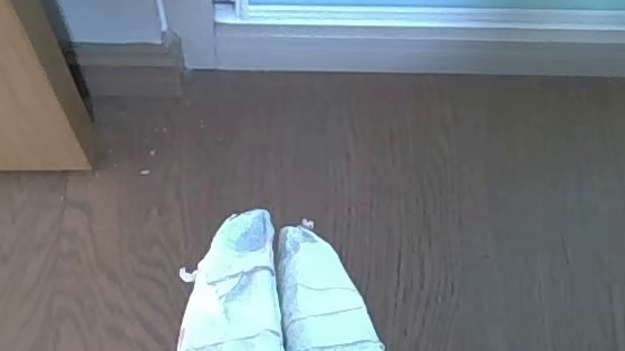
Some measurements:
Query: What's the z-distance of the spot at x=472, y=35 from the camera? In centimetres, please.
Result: 76.0 centimetres.
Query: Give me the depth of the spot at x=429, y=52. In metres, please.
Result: 0.778 metres.
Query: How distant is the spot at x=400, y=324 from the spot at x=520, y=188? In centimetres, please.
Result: 18.8 centimetres.
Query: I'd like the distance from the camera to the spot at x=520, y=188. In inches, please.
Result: 30.0 inches.
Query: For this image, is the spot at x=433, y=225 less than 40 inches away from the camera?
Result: Yes.
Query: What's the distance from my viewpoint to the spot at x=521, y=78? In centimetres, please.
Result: 81.4 centimetres.
